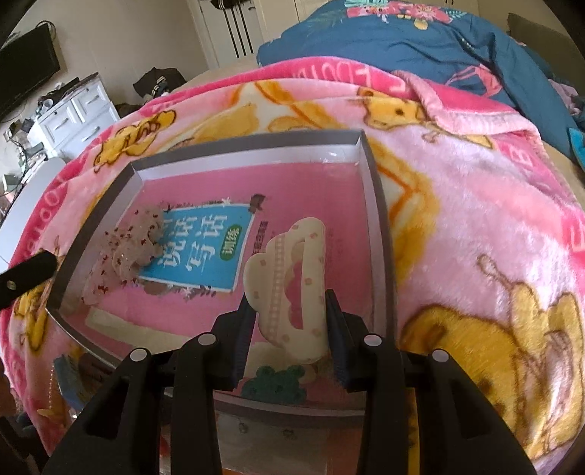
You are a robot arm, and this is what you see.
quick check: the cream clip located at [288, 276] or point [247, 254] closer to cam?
The cream clip located at [288, 276] sits closer.

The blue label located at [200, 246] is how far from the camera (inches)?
Its depth is about 7.2 inches.

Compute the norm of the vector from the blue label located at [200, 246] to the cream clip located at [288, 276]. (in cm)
9.6 centimeters

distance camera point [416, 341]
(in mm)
Approximately 118 millimeters.

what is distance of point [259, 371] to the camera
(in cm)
I'd say 12.2 centimeters.

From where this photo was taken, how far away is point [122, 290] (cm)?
About 17.0 centimeters.

